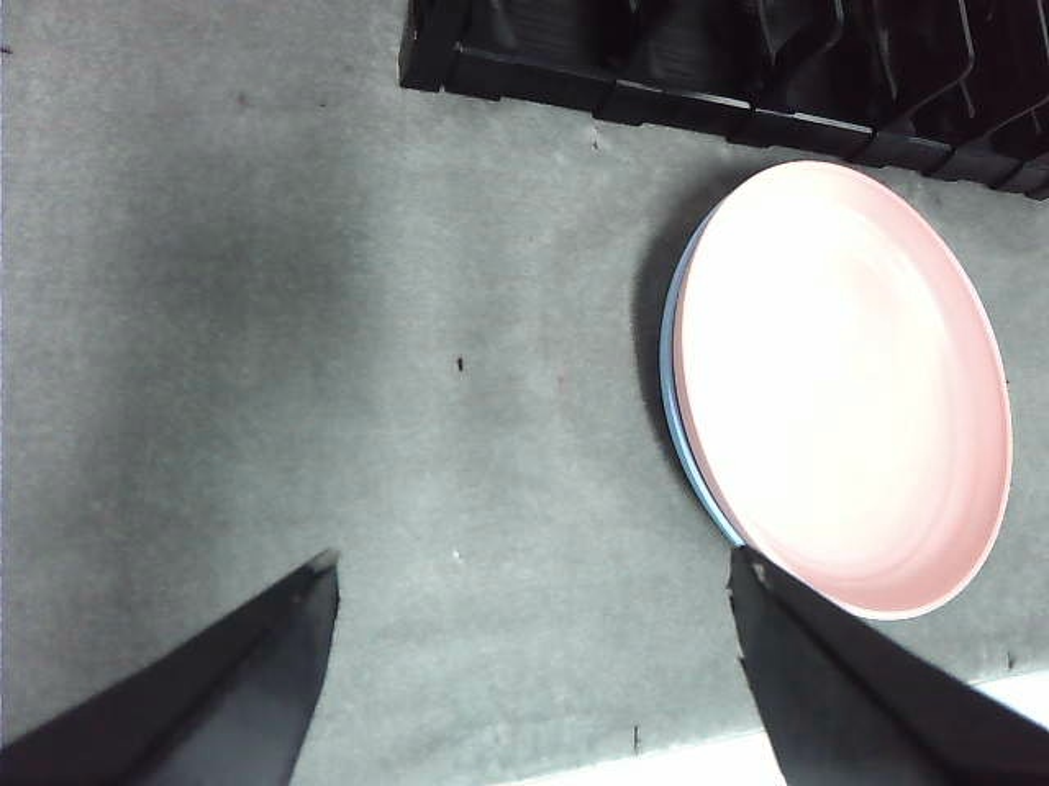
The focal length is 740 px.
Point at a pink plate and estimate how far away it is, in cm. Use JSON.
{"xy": [843, 397], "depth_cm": 35.5}
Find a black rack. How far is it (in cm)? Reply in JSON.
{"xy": [926, 85], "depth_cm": 35.0}
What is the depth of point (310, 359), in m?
0.265
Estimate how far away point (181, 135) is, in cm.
26.1
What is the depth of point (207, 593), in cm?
23.8
